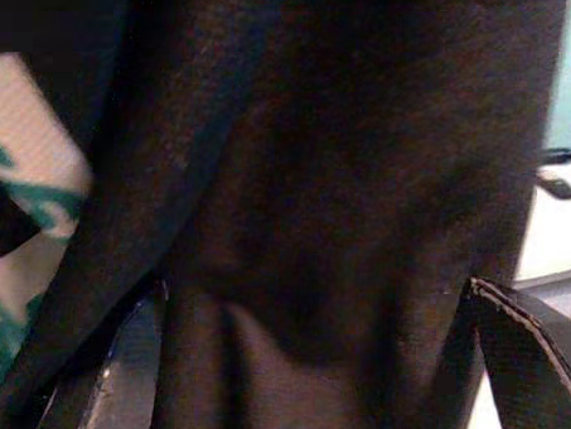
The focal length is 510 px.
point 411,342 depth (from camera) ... 0.100 m.
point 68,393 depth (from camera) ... 0.072 m.
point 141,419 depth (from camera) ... 0.081 m.
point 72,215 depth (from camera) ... 0.078 m.
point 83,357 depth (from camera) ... 0.076 m.
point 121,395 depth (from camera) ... 0.076 m.
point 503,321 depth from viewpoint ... 0.094 m.
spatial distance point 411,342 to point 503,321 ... 0.018 m.
